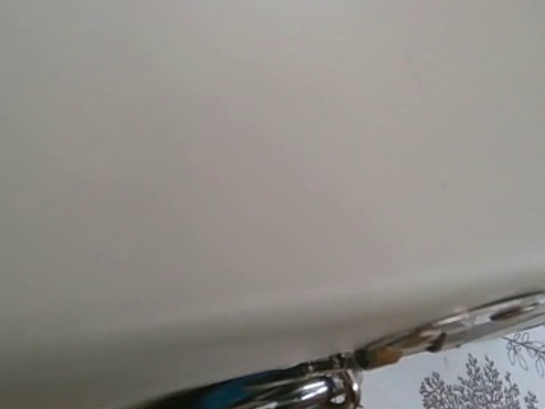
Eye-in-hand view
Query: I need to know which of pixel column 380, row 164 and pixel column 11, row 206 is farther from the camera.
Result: pixel column 380, row 164
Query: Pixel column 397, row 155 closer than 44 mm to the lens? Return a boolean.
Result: False
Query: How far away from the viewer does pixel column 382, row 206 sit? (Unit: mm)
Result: 66
